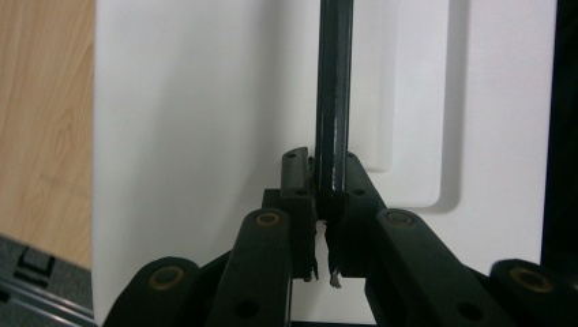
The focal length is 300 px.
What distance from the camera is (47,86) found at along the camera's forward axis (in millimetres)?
318

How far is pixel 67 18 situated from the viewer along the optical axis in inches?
12.26

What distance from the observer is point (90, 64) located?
0.314 meters

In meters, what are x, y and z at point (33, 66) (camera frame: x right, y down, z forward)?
(-0.276, -0.106, 0.317)

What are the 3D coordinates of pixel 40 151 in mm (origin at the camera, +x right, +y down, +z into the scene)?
(-276, -13, 325)

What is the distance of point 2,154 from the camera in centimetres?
32.7

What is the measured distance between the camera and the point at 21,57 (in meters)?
0.317

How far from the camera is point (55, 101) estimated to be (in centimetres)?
31.9

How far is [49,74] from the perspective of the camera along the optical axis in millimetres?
317

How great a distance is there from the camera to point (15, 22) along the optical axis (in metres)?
0.314

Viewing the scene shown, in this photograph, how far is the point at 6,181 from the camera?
32.9cm

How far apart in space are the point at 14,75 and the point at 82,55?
0.079 m

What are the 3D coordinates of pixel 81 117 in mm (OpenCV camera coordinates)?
(-227, -50, 320)

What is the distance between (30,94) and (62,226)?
14.9 cm

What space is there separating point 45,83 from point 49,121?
0.041 metres

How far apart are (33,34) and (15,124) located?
9.9 cm
